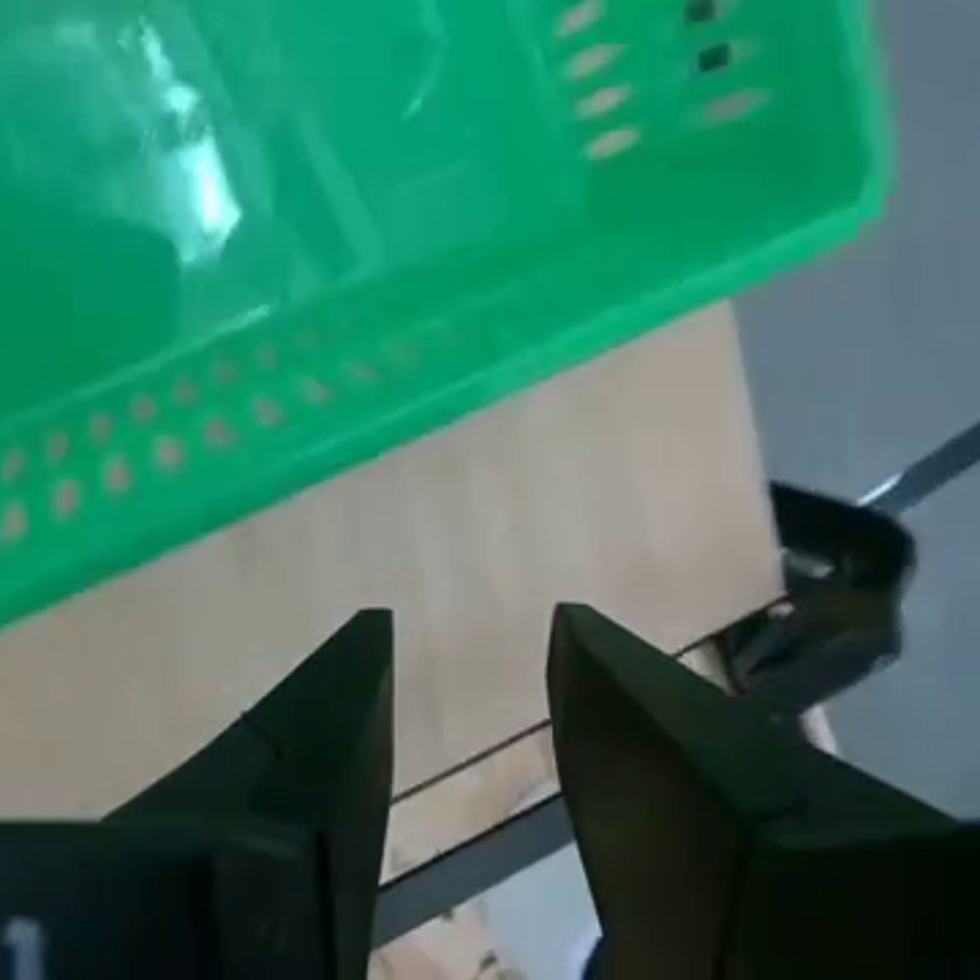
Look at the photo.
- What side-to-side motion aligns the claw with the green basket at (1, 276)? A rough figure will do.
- 5 inches to the left
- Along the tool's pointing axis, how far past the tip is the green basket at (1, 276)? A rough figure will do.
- 7 inches
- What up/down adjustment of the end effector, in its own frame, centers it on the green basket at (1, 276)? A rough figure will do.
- 1 inch up
